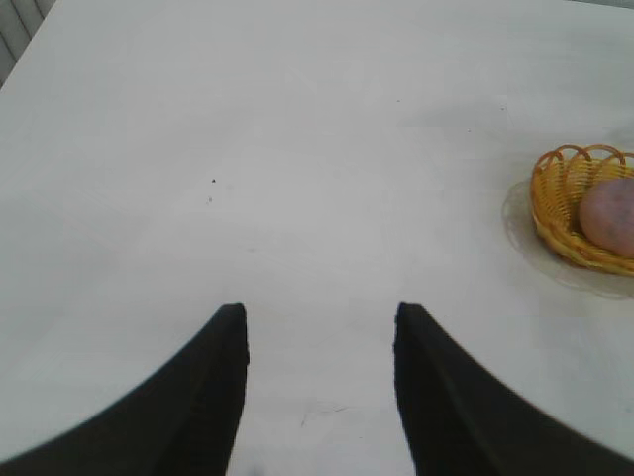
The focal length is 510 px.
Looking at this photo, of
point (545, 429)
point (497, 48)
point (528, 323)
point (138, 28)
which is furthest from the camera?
point (497, 48)

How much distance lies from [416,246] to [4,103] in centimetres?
37.7

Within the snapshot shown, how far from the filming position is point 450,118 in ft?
1.661

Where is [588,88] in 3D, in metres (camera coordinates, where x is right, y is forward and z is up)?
(0.288, 0.559, 0.147)

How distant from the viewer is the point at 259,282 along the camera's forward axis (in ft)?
1.246

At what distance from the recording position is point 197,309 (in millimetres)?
362

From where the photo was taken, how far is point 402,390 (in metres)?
0.113

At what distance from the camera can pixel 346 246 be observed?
406mm

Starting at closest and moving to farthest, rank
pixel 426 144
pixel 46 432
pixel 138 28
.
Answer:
pixel 46 432
pixel 426 144
pixel 138 28

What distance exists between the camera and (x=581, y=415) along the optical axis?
0.348 meters

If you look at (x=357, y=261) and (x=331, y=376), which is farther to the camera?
(x=357, y=261)

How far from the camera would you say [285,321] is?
0.365 m

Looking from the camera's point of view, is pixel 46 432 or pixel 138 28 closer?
pixel 46 432

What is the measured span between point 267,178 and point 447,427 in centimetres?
36.8

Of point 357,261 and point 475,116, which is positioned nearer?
point 357,261

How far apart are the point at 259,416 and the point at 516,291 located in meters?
0.217

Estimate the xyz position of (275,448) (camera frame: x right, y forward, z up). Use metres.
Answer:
(-0.029, 0.316, -0.138)

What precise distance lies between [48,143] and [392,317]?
1.041 ft

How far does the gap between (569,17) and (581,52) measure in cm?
6.8

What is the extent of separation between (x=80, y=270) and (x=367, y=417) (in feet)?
0.739

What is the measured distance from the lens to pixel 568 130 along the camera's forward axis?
516 mm

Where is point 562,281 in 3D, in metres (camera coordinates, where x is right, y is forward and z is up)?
(0.191, 0.411, -0.045)

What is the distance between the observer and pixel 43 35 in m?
0.509
